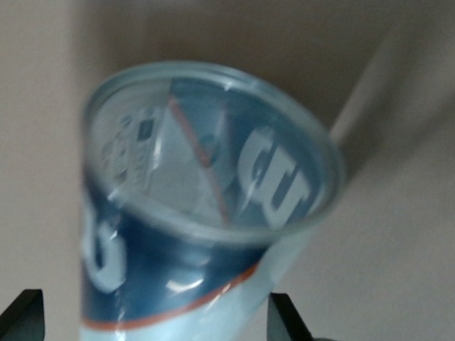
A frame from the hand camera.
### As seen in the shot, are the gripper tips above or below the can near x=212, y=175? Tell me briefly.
The gripper tips appear below the can near x=212, y=175 in the shot.

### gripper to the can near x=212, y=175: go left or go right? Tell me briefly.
The side of the gripper that the can near x=212, y=175 is on is the right.

